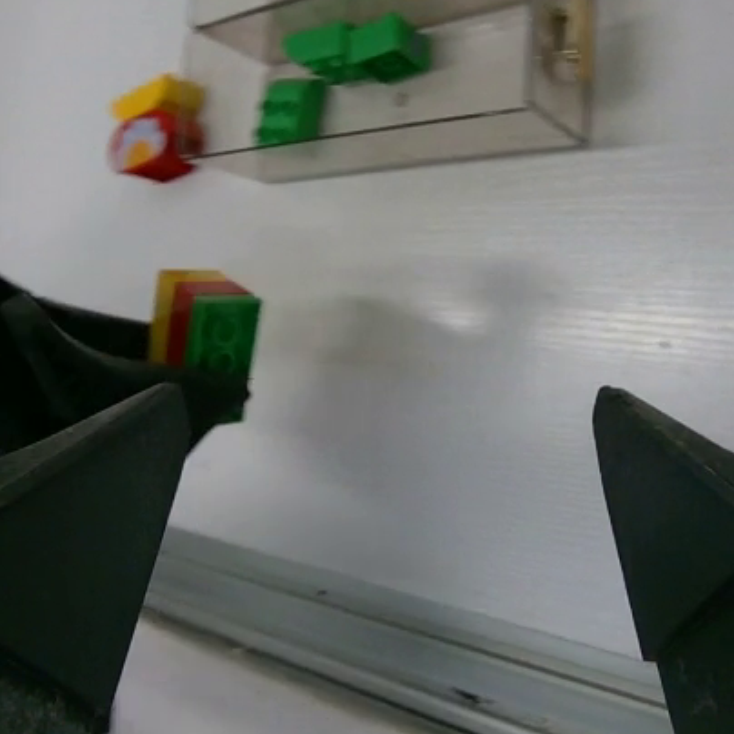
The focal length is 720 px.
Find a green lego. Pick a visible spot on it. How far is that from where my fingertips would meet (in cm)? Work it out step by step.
Where the fingertips would meet: pixel (387, 404), depth ~ 14.9 cm
Green lego: pixel (293, 100), depth ~ 41.3 cm
Ahead = object depth - fingertip depth = 41.3 - 14.9 = 26.4 cm
Right of the fingertips ~ -6.5 cm
Down from the fingertips ~ -14.2 cm
Straight-line distance = sqrt(ahead**2 + right**2 + down**2) = sqrt(26.4**2 + (-6.5)**2 + (-14.2)**2) = 30.7 cm
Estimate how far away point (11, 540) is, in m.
0.086
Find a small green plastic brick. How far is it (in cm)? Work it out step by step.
Position in the image: (389, 53)
Opposite edges: (349, 64), (425, 36)
Apparent size = sqrt((425 - 349)**2 + (64 - 36)**2) = 81 px
Actual size ~ 4.3 cm
Depth = focal length * actual size / apparent size = 720 * 4.3 / 81 = 38.2 cm
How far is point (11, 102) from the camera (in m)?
0.655
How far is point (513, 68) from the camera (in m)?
0.358
